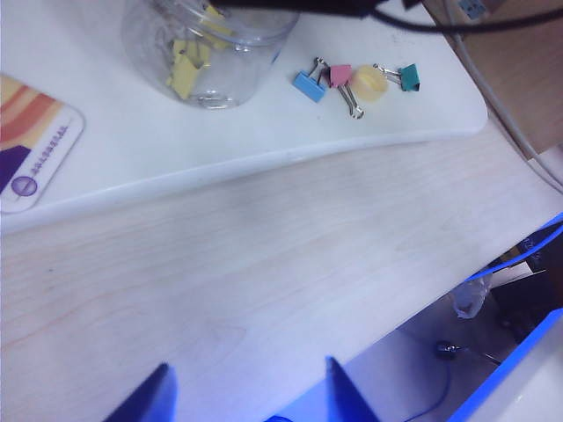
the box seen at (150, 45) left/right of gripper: Left
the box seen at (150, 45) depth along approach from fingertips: 9 inches
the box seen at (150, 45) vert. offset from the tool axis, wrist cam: Up: 2 inches
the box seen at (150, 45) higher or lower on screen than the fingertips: Higher
